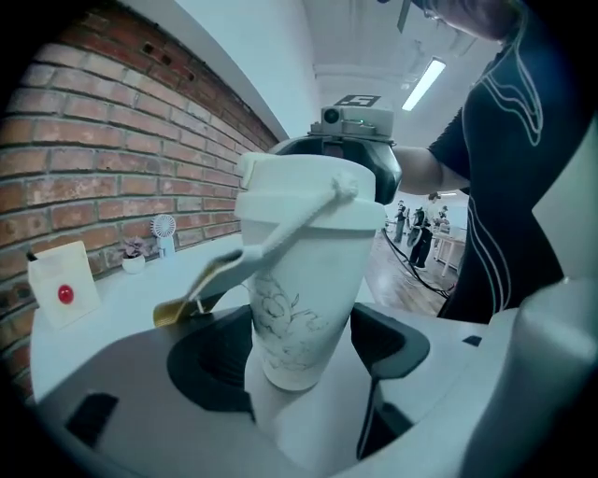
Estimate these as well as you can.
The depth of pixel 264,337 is 7.5 cm.
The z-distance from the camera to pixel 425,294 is 144.6 cm.
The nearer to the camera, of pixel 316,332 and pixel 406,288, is pixel 316,332.
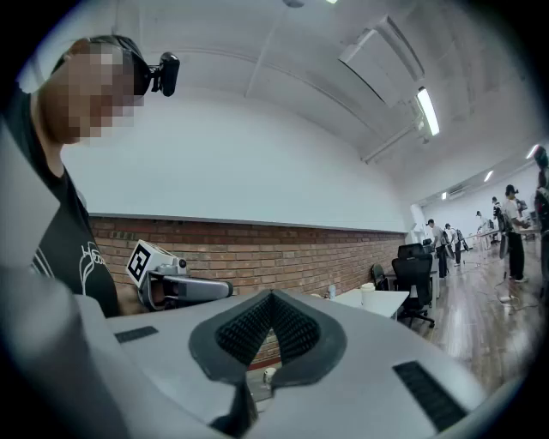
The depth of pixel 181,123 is 78.4 cm.
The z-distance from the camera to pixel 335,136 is 180.6 cm.
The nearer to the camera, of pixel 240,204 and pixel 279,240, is pixel 240,204.
